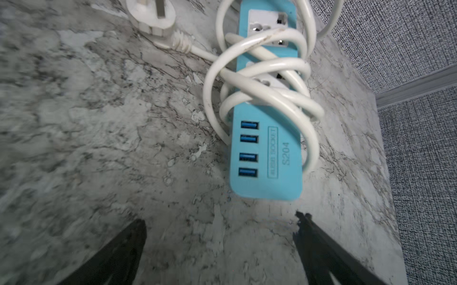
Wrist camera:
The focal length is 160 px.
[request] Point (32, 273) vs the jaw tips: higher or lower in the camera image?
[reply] lower
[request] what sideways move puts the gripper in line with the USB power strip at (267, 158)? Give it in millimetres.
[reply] right by 24 mm
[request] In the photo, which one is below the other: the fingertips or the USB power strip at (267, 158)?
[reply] the fingertips
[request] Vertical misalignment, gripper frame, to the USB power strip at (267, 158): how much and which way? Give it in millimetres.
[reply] up by 29 mm
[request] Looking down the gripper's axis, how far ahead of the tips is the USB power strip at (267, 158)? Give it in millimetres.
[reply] around 29 mm
